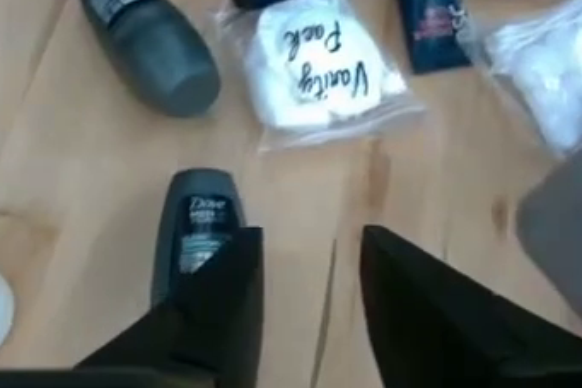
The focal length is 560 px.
**Question:** To bring the white packet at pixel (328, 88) to the grey roll-on deodorant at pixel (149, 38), should the robot move it toward the left or the right side of the image?
[A] left
[B] right
**Answer:** A

**Question:** moving the gripper 10 inches forward: do the fingertips end up short of the white packet?
[A] Yes
[B] No
**Answer:** B

